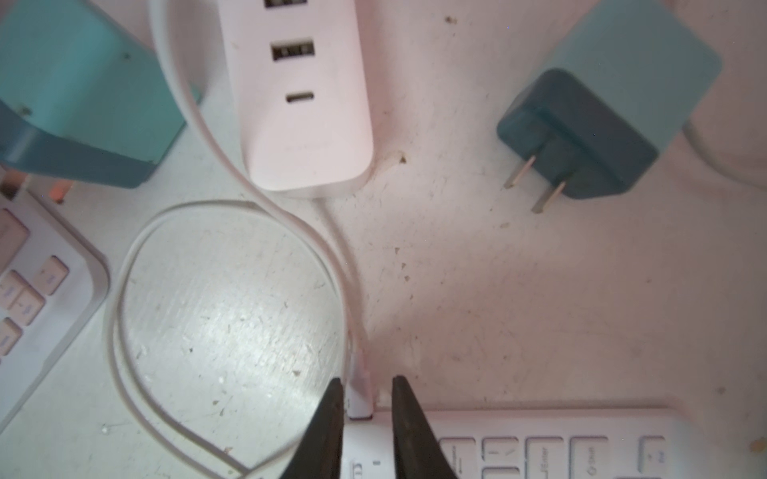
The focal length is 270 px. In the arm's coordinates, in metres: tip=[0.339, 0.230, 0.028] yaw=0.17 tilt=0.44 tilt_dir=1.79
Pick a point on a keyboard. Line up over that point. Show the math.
Keyboard: pixel (54, 280)
Going straight down, the gripper lands at: (373, 367)
Gap right in the picture ≈ -0.132 m
Gap up in the picture ≈ 0.034 m
Picture right, in the arm's axes = (cos(yaw), sin(yaw)) = (cos(0.17), sin(0.17)) = (0.986, 0.169)
Picture up, in the arm's axes = (-sin(yaw), cos(yaw)) = (-0.169, 0.986)
Move = gap right × picture right + gap up × picture up = -0.132 × (0.986, 0.169) + 0.034 × (-0.169, 0.986) = (-0.136, 0.011) m
New position = tip + move = (0.339, 0.230) + (-0.136, 0.011) = (0.203, 0.241) m
Distance to move = √((-0.136)² + 0.011²) = 0.136 m
Already lined up (within 0.02 m)? 0.136 ≥ 0.02, so no
